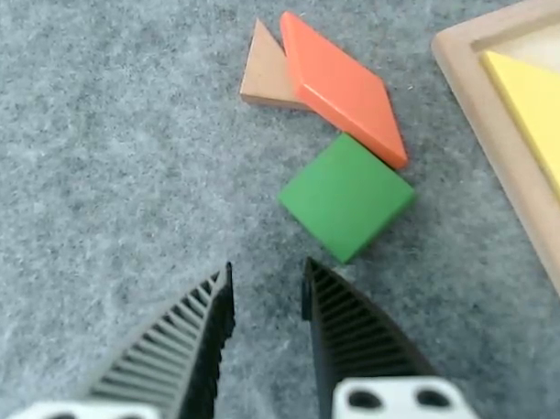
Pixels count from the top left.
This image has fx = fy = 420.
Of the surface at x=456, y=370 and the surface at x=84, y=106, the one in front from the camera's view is the surface at x=456, y=370.
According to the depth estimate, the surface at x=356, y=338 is 3.7 inches from the camera.
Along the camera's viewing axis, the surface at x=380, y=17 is 6.4 inches out.
